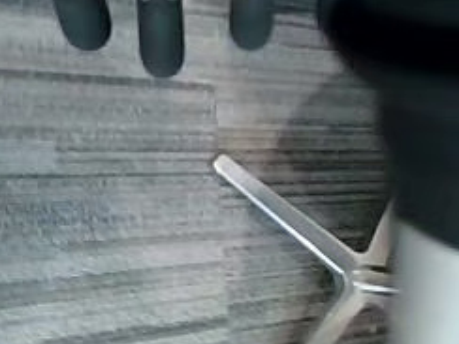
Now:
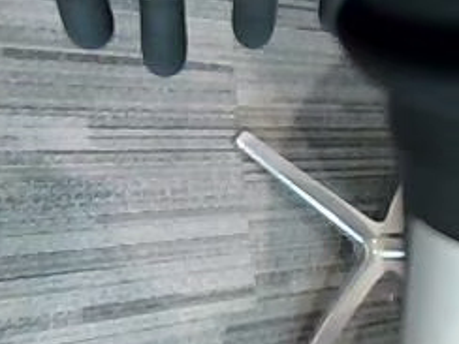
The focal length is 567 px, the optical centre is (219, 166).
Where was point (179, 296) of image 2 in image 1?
[147, 327]
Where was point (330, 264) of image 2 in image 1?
[309, 293]
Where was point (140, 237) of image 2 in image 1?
[107, 266]
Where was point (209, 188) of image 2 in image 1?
[184, 214]
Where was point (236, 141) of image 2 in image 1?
[213, 165]
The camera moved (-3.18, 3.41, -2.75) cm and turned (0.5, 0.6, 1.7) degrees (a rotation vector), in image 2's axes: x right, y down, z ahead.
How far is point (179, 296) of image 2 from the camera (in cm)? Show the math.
Same point in image 1: (147, 327)
Lens distortion: small
Without the rotation = (147, 327) rotated by (-0.5, -0.6, -1.7) degrees = (146, 335)
Shift in y = 335 - 296 = 39 px
Pixels from centre = 335 - 166 = 169 px
Depth = (focal length * move down - pixels from centre * move ahead) / shift = (567 * 3.41 - 169 * (-2.75)) / 39 = (1933.47 - (-464.75)) / 39 = 2398.22 / 39 = 61.5 cm
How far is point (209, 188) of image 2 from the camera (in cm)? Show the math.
Same point in image 1: (184, 214)
Lens distortion: small
Without the rotation = (184, 214) rotated by (-0.5, -0.6, -1.7) degrees = (180, 220)
Shift in y = 220 - 188 = 32 px
Pixels from centre = 220 - 166 = 54 px
Depth = (focal length * move down - pixels from centre * move ahead) / shift = (567 * 3.41 - 54 * (-2.75)) / 32 = (1933.47 - (-148.5)) / 32 = 2081.97 / 32 = 65.1 cm
